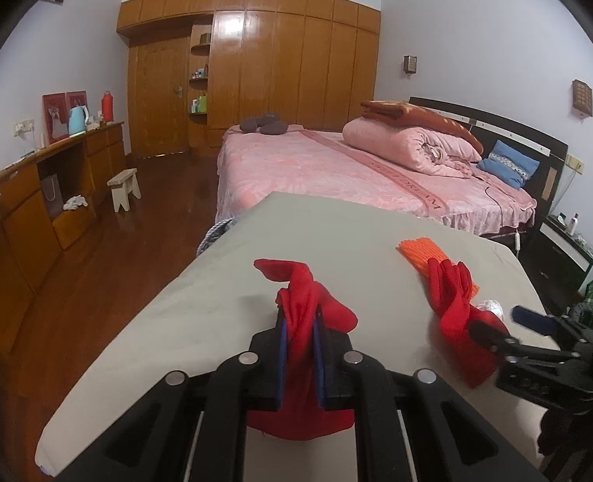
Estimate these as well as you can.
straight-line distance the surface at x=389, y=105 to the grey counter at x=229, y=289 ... 116.9 cm
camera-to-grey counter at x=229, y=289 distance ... 25.6 cm
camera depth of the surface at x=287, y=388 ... 9.8 cm
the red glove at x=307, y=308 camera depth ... 10.8 cm
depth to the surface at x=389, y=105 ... 99.0 cm
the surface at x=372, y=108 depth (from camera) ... 113.3 cm
